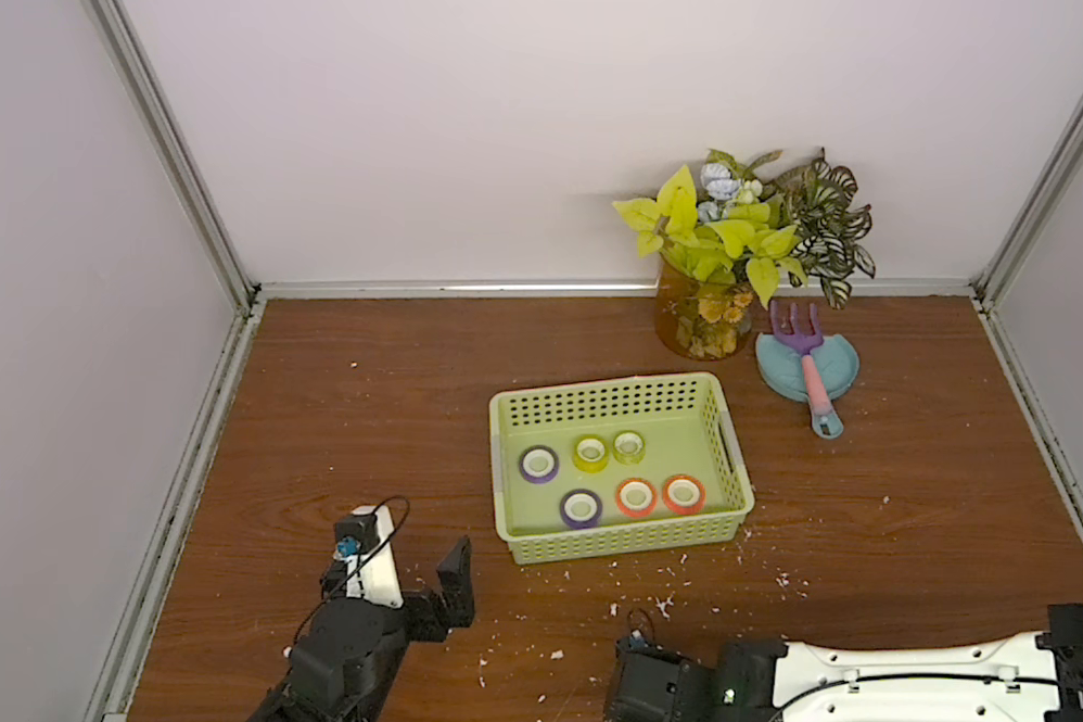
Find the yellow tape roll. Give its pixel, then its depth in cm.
(590, 452), 103.3 cm
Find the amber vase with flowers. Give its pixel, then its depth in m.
(722, 235), 0.935 m
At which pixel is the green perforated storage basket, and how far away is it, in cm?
(578, 472), 102.0 cm
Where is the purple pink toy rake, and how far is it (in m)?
(807, 338), 1.166 m
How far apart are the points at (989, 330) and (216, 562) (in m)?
1.151
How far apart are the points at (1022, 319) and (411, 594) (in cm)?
103.4
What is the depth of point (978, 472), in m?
1.026
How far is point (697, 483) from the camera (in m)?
1.005
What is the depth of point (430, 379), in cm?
113.2
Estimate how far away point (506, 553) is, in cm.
91.0
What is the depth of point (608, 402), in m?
1.039
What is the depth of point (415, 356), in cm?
116.7
